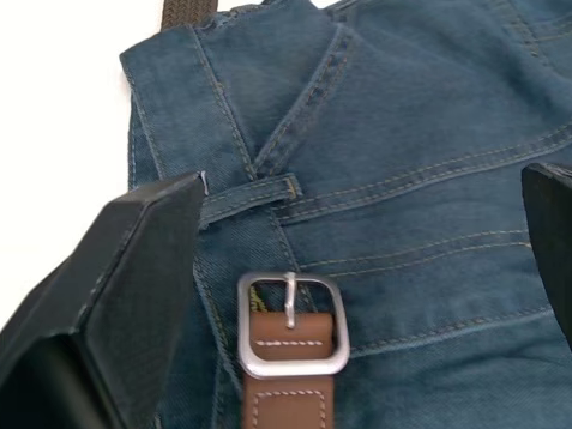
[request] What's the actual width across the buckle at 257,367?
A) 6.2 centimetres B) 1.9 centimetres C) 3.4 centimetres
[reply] C)
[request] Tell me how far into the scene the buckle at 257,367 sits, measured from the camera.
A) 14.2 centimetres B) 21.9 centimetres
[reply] A)
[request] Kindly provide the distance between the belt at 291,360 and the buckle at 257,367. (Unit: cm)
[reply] 1.1 centimetres.
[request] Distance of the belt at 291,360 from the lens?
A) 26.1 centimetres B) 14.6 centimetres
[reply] B)
